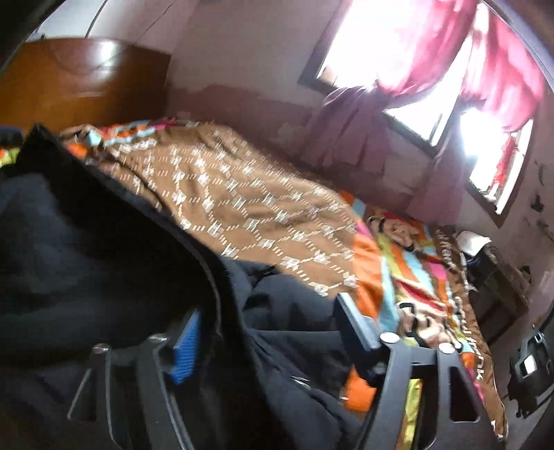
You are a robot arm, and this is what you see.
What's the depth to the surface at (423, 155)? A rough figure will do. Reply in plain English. Along the camera's viewing axis, the surface at (423, 155) is 93cm out.
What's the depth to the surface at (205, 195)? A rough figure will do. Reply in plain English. Along the camera's viewing axis, the surface at (205, 195) is 44cm out.
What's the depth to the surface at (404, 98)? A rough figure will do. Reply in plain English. Along the camera's viewing axis, the surface at (404, 98) is 80cm out.
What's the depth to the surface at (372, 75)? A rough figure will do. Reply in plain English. Along the camera's viewing axis, the surface at (372, 75) is 78cm out.
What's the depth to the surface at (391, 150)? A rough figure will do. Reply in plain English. Along the camera's viewing axis, the surface at (391, 150) is 97cm out.
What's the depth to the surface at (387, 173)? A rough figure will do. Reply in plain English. Along the camera's viewing axis, the surface at (387, 173) is 103cm out.
